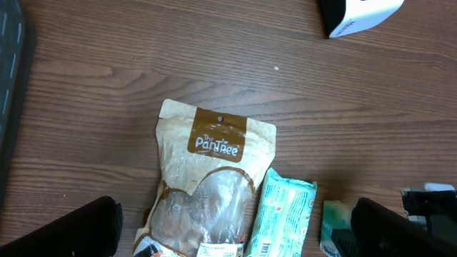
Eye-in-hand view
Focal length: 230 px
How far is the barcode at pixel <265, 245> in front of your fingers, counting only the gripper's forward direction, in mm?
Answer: 134 millimeters
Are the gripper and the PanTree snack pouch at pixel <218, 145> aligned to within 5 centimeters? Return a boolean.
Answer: false
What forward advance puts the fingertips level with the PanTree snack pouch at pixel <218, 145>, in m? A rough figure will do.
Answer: 0.18 meters
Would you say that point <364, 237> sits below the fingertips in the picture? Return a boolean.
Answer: true
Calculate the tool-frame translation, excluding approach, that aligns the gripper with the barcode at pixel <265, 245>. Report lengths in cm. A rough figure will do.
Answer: right 5 centimeters; down 20 centimeters
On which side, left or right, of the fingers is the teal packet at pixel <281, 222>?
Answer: right
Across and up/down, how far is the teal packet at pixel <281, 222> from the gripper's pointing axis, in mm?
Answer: right 70 millimeters; down 175 millimeters
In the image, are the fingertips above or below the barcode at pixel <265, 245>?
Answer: above
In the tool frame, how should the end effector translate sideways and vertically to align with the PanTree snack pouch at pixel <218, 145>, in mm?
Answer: left 14 millimeters; down 73 millimeters
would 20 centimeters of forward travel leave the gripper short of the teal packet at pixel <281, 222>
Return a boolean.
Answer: false
